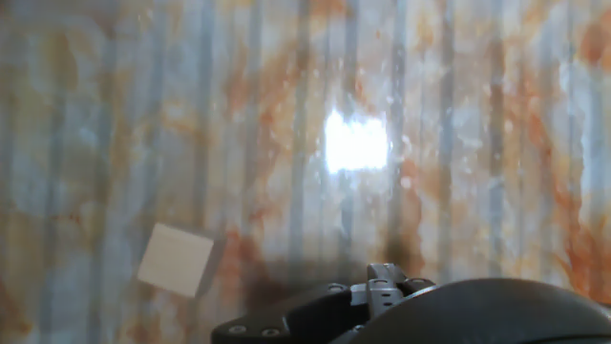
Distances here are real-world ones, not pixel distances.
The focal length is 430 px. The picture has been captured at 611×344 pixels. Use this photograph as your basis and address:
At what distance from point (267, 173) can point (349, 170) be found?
76mm

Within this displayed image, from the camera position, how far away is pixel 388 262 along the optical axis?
394 mm

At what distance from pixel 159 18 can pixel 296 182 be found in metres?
0.201

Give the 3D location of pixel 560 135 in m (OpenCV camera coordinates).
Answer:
(0.229, -0.035, 0.398)

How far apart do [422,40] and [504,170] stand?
14.2 centimetres

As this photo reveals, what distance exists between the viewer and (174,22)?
16.10 inches

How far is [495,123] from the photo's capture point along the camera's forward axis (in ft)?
1.310

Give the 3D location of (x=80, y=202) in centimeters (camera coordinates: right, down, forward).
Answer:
(-21.3, 2.6, 40.0)

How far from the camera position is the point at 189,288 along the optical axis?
345 mm

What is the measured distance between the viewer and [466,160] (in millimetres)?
398

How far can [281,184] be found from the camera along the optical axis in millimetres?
399

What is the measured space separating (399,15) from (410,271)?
0.238 m

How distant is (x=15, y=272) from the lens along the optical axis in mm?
398

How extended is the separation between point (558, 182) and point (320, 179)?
21.7 centimetres

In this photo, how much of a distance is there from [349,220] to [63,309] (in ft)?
0.902

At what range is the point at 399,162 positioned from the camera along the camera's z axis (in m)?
0.398

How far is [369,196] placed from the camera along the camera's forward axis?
0.397 meters

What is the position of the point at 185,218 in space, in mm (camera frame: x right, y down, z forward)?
(-116, 41, 399)
